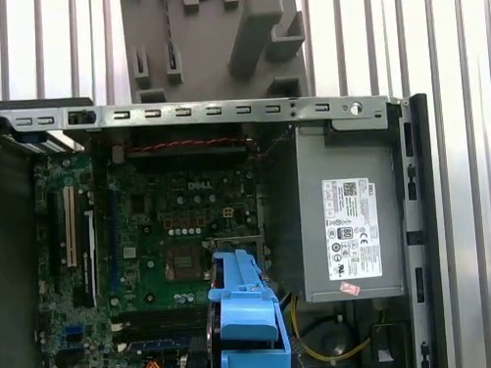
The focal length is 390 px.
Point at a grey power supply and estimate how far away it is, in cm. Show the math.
Position in the image: (347, 221)
Edge pixels: (342, 120), (352, 297)
Size in the image = √((352 − 342)² + (297 − 120)²) = 177 px
Physical size ≈ 13.5 cm
Distance = focal length × physical size ÷ size in the image = 390 × 13.5 ÷ 177 = 29.7 cm
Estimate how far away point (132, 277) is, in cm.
42.4
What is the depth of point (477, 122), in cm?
48.4
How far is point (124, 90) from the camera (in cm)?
45.3
